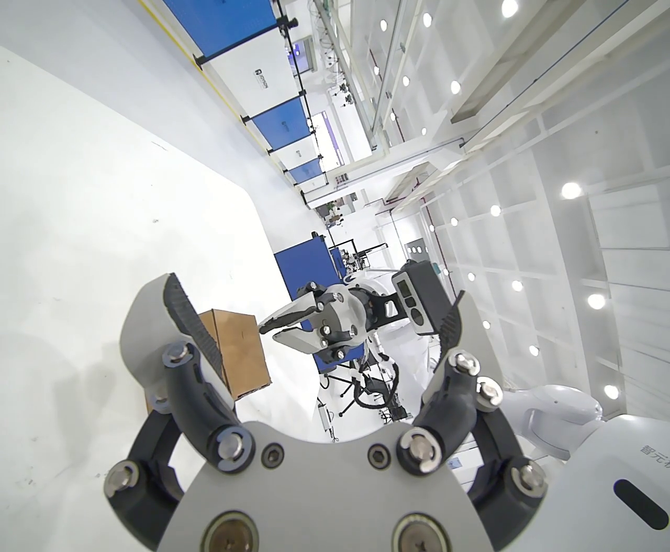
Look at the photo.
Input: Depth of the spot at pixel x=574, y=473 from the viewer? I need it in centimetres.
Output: roughly 32 centimeters
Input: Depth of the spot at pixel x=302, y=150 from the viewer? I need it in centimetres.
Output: roughly 535 centimeters
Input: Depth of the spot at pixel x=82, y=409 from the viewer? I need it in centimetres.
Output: roughly 16 centimeters
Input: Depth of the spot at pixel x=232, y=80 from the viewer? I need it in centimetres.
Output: roughly 313 centimeters
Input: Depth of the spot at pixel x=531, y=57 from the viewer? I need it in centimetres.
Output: roughly 350 centimeters
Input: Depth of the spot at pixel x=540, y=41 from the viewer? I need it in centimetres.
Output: roughly 323 centimeters
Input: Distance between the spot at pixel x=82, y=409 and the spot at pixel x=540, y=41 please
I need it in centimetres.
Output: roughly 581 centimeters
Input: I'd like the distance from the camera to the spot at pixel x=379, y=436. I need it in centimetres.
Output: roughly 6 centimeters
